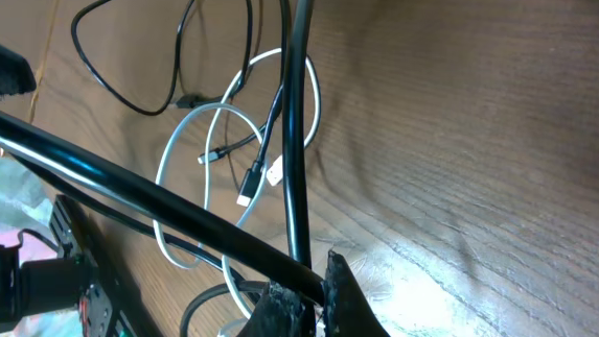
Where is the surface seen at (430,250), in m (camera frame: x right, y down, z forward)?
(0.072, 0.045, 0.185)

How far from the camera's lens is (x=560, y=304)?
0.480 feet

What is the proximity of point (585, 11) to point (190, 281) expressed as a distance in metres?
0.345

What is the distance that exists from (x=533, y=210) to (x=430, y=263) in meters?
0.057

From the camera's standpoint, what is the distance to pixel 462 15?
0.609 ft

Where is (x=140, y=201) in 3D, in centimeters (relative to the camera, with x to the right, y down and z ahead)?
(-3.3, 0.7, 7.1)

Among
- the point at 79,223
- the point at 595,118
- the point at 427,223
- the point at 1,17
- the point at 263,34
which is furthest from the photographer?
the point at 1,17

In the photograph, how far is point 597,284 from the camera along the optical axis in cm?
13.9

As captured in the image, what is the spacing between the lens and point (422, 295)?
185mm

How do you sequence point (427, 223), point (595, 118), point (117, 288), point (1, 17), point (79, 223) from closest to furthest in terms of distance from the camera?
point (595, 118), point (427, 223), point (117, 288), point (79, 223), point (1, 17)

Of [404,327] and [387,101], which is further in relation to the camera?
[387,101]

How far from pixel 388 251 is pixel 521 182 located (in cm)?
8.0

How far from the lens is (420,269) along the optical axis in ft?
0.614

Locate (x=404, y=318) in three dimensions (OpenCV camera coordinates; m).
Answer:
(0.059, 0.086, 0.191)

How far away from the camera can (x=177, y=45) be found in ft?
1.252

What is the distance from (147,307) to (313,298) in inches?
14.59

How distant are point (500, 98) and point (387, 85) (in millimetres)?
65

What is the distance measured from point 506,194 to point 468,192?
0.017 meters

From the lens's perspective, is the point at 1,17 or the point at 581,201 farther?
the point at 1,17

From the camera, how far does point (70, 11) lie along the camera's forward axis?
67.2 cm

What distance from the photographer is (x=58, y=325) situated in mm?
417

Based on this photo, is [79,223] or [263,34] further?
[79,223]

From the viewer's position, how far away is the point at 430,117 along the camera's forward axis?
0.631 ft
